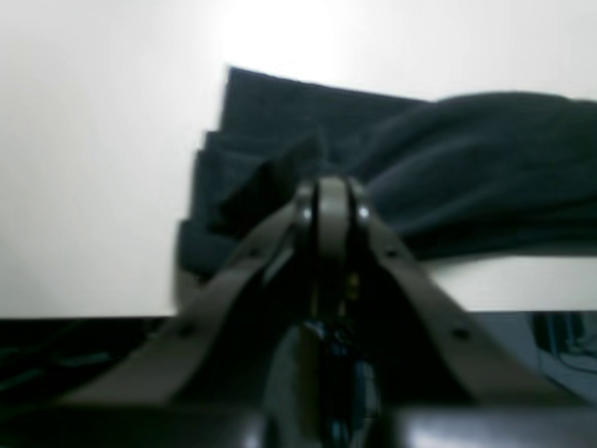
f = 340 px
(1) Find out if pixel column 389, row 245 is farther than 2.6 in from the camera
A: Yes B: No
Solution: A
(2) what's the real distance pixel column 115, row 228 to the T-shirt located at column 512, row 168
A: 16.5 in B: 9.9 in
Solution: B
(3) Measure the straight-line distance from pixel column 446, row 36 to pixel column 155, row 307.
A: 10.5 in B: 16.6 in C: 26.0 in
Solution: A
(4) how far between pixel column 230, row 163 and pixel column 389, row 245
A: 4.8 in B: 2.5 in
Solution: A
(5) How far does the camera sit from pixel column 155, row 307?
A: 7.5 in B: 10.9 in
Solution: A
